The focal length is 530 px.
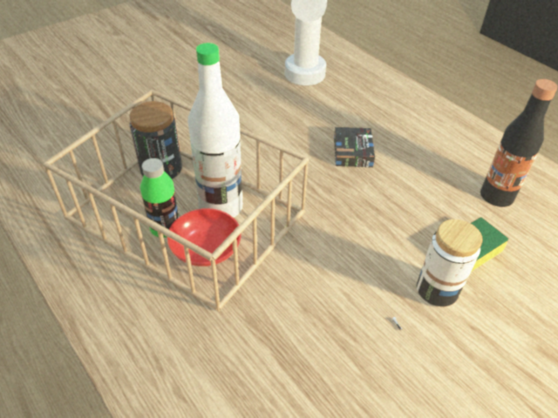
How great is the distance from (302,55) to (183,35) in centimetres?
35.8

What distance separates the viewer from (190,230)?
0.874 m

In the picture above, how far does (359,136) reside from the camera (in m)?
1.023

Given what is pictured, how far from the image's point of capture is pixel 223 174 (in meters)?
0.828

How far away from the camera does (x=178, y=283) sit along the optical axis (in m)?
0.800

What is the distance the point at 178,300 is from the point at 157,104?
0.342 m

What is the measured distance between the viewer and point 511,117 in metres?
2.299

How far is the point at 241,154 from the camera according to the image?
102.2 centimetres

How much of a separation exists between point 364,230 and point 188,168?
0.345m

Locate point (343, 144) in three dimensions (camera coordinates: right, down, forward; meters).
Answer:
(0.120, -0.121, 1.004)

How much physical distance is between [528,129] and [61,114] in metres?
0.882

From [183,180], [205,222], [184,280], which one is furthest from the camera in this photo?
[183,180]

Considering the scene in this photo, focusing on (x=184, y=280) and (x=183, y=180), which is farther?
(x=183, y=180)

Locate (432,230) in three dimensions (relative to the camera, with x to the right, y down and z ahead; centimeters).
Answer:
(25.7, 3.6, 89.7)

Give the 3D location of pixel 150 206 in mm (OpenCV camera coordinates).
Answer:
(-199, -3, 823)

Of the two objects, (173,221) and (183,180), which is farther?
(183,180)

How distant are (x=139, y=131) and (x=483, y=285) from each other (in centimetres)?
60.2

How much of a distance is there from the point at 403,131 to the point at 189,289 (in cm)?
55.3

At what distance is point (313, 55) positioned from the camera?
1.153m

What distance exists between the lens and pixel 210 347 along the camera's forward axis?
2.426 ft

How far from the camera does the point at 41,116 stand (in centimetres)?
109.3

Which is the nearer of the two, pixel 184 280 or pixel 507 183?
pixel 184 280

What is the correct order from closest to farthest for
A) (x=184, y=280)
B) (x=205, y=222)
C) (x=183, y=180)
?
1. (x=184, y=280)
2. (x=205, y=222)
3. (x=183, y=180)
